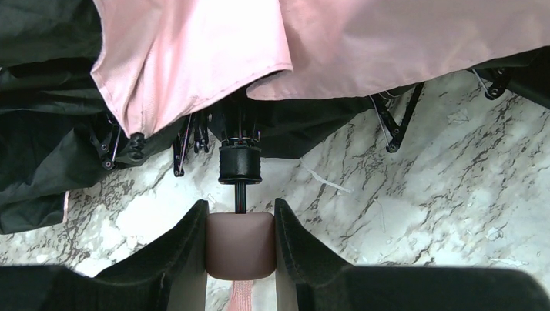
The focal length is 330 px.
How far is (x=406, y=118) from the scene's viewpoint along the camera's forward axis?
181 mm

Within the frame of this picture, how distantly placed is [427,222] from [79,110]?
0.192m

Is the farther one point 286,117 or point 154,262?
point 286,117

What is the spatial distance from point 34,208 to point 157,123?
0.354 feet

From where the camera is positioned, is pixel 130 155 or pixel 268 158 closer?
pixel 130 155

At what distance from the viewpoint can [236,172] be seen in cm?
13.0

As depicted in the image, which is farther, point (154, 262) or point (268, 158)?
point (268, 158)

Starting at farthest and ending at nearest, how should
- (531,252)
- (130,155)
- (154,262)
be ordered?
(531,252), (130,155), (154,262)

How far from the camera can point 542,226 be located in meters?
0.189

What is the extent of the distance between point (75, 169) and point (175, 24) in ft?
0.310

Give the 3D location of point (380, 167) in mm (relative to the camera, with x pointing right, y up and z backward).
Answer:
(60, -7, -192)

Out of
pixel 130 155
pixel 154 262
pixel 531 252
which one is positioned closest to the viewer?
pixel 154 262

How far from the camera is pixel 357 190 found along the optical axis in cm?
19.3

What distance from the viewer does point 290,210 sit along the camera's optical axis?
0.413 feet

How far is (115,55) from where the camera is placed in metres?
0.119

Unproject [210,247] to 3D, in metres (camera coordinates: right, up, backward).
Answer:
(-0.023, -0.033, -0.119)

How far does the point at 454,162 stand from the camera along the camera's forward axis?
0.191 metres

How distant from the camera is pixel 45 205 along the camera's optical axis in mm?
175

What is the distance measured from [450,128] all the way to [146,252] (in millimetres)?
173

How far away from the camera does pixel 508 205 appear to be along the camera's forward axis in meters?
0.190

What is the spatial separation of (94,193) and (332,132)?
149 mm

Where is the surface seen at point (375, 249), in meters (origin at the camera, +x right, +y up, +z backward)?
(0.058, -0.054, -0.194)

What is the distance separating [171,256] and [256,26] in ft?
0.231
